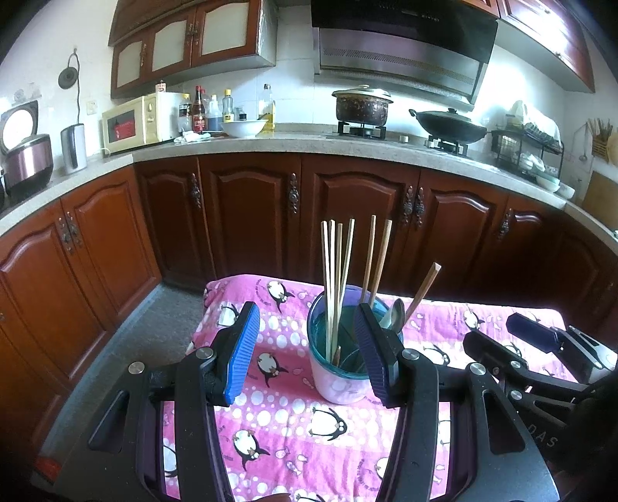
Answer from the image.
For this image, determine the depth of the spoon at [394, 319]. Tell me briefly.
Answer:
About 10.8 inches from the camera.
For this image, determine the depth of the surface at [158, 250]. Tell me briefly.
Answer:
About 42.6 inches from the camera.
For this image, determine the depth of the surface at [241, 422]. Tell me briefly.
Answer:
About 10.2 inches from the camera.
For this image, determine the depth of the surface at [317, 317]. Tell me briefly.
Answer:
About 11.5 inches from the camera.
For this image, determine the depth of the surface at [367, 92]. Tell me briefly.
Answer:
About 28.2 inches from the camera.
For this image, determine the depth of the surface at [145, 100]. Tell me briefly.
Answer:
About 32.4 inches from the camera.
Depth check: is the surface at [327, 370] in front of the surface at [279, 260] from the camera's point of view?
Answer:
yes
What's the spatial distance between the spoon at [394, 319] and the surface at [327, 370]? Answer in a sentence.
Answer:
They're about 4.1 inches apart.
